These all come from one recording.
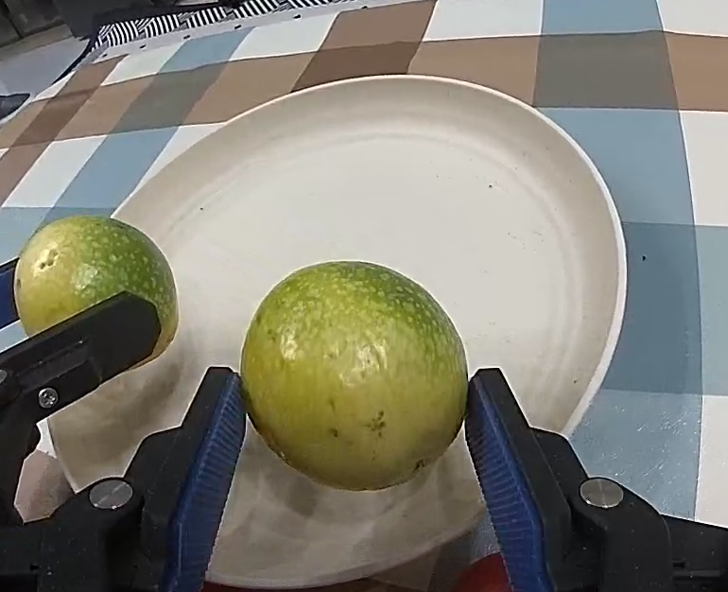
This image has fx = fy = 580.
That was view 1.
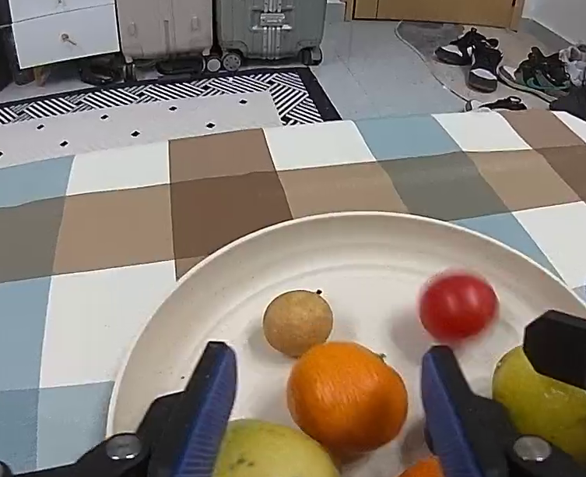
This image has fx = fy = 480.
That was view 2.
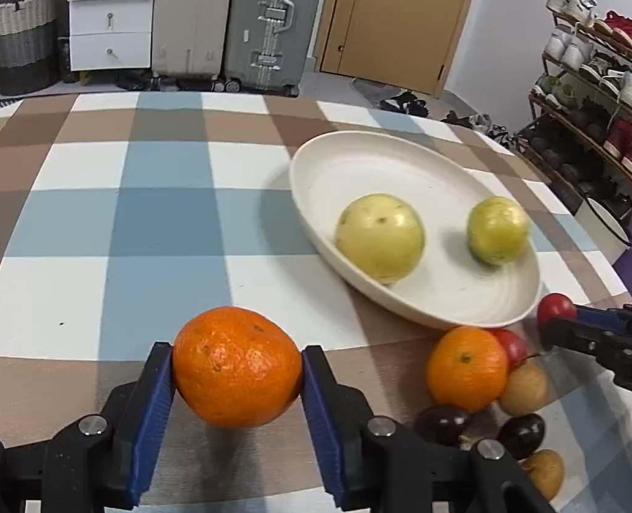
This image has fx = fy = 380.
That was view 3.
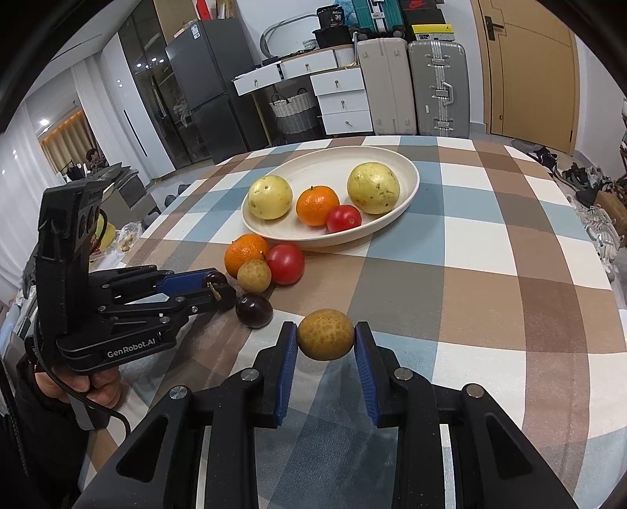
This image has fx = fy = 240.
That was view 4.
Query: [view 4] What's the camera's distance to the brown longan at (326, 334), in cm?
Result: 11.3 cm.
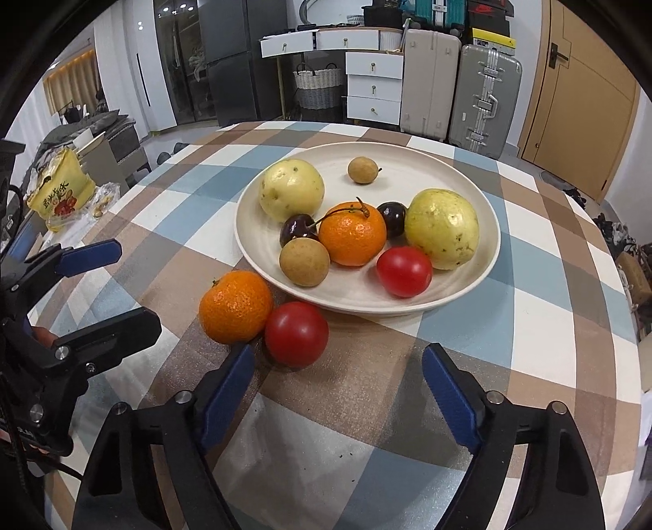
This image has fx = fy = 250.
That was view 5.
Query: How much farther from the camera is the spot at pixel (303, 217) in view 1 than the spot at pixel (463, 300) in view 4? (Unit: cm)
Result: 8.3 cm.
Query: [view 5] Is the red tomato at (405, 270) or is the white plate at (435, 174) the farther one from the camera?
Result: The white plate.
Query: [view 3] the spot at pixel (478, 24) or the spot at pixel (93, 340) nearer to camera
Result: The spot at pixel (93, 340).
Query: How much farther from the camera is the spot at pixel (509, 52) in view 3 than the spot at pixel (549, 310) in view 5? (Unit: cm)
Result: 190.7 cm.
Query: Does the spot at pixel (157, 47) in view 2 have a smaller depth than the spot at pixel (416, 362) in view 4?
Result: No.
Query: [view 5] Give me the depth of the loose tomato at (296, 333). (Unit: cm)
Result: 12.4 cm.
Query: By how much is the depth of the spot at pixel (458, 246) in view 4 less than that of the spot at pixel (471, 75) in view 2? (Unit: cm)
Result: 152.9 cm.
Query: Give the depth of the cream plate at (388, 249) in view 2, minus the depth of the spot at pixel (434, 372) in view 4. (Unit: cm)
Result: 12.9 cm.
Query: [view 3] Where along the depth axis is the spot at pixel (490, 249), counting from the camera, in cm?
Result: 29.9 cm.
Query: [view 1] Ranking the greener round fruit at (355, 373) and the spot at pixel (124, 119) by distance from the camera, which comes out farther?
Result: The spot at pixel (124, 119).
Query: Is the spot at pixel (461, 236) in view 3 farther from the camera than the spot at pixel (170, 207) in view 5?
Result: Yes.
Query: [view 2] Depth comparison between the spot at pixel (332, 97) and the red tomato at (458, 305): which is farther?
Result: The spot at pixel (332, 97).
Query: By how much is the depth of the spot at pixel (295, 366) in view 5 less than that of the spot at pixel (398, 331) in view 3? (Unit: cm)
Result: 11.6 cm.
